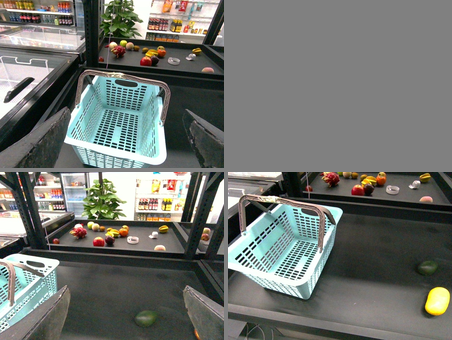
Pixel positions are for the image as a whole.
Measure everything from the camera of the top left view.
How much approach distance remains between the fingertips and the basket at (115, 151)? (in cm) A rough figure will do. Roughly 14 centimeters.
